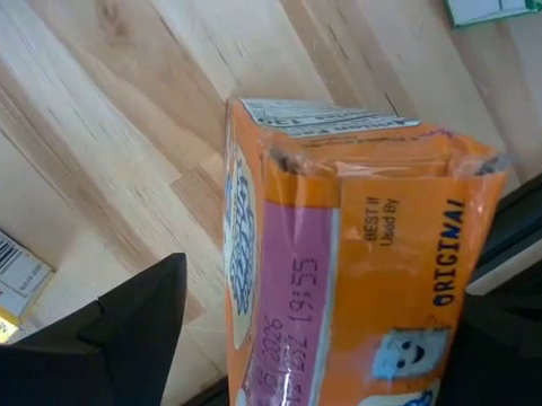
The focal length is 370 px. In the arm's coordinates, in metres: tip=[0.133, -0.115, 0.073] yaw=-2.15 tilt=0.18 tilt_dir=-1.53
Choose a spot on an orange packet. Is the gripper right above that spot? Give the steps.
Orange packet: at (356, 248)
Going straight down, the gripper lands at: (279, 270)
Error right in the image ≈ 0.000 m
Error up in the image ≈ 0.025 m
Image right, in the arm's axes = (cos(yaw), sin(yaw)) = (cos(-2.15), sin(-2.15)) = (-0.547, -0.837)
Image up, in the arm's axes = (-sin(yaw), cos(yaw)) = (0.837, -0.547)
Move = error right × image right + error up × image up = 0.000 × (-0.547, -0.837) + 0.025 × (0.837, -0.547) = (0.021, -0.014) m
Target = tip + move = (0.133, -0.115) + (0.021, -0.014) = (0.154, -0.129) m
Length of the move = √(0.021² + (-0.014)²) = 0.025 m
Lined up (within 0.02 m)? 0.025 ≥ 0.02, so no
